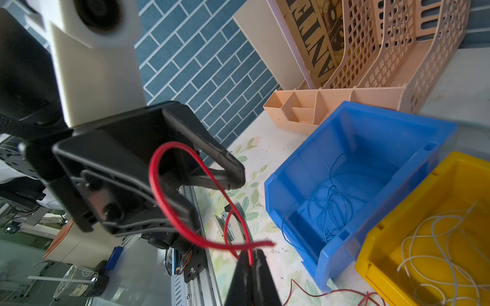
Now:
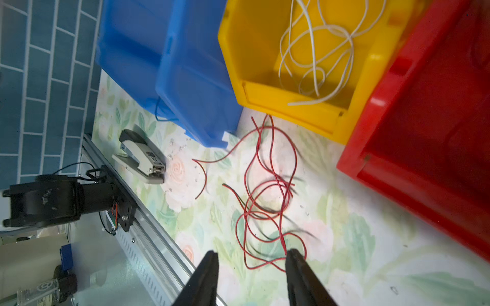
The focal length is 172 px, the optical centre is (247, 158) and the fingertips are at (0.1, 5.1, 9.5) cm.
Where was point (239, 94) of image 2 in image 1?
[360, 267]
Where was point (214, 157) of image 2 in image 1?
[305, 285]
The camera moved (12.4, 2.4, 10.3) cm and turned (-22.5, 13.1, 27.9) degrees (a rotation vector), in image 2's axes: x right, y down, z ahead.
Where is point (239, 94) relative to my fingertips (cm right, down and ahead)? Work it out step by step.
In image 1: (360, 267)
Lens distortion: small
Corrected for the turn = (360, 267) rotated by (22.5, -13.1, -27.9) degrees = (319, 141)
Parallax in x = 319 − 239 = 80 px
Pixels from centre = 319 − 247 = 72 px
Depth = (focal length × move right − pixels from centre × move ahead) ÷ parallax = (172 × 12.4 − 72 × 10.3) ÷ 80 = (2132.8 − 741.6) ÷ 80 = 1391.2 ÷ 80 = 17.4 cm
Right of the camera ≈ -0.8 cm
Down from the camera ≈ -6.0 cm
Offset = (right, down, depth) − fingertips = (-0.8, -6.0, 17.4) − (0.1, 5.1, 9.5) = (-0.9, -11.1, 7.9) cm
If I closed now, would that point be between the fingertips? no
